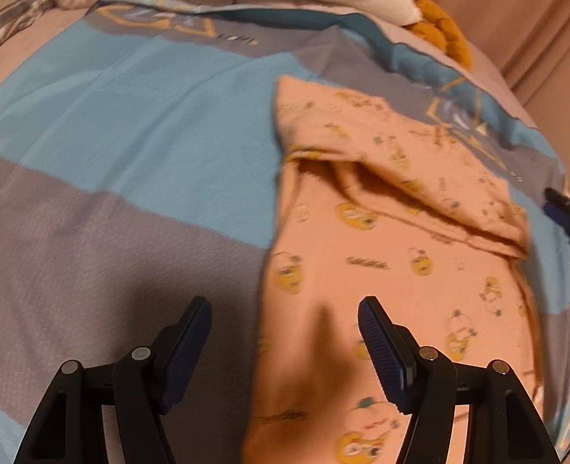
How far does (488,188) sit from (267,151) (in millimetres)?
301

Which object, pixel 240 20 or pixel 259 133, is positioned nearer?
pixel 259 133

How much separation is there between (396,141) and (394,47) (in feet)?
0.720

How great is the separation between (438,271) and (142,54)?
0.377 metres

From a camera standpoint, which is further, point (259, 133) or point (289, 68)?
point (289, 68)

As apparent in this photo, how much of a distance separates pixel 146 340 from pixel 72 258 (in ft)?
0.216

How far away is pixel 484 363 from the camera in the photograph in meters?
0.162

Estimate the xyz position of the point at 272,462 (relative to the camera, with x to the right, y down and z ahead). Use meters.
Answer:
(-0.007, 0.117, 0.099)

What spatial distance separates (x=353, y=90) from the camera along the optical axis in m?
0.282

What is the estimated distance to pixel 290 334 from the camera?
0.443 feet

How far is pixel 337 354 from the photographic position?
0.454 ft

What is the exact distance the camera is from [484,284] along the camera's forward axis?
206mm

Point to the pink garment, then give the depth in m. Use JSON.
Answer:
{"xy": [376, 238], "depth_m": 0.188}

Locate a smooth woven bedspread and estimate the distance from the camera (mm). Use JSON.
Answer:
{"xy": [124, 116], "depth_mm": 177}

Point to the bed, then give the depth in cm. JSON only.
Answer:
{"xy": [115, 150], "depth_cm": 16.0}

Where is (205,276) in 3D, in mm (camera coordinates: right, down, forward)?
(-44, 25, 141)

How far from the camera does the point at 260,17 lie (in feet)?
1.072

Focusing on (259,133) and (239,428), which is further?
(259,133)

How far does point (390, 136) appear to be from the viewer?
10.26 inches

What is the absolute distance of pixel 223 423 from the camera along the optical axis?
10.6 centimetres
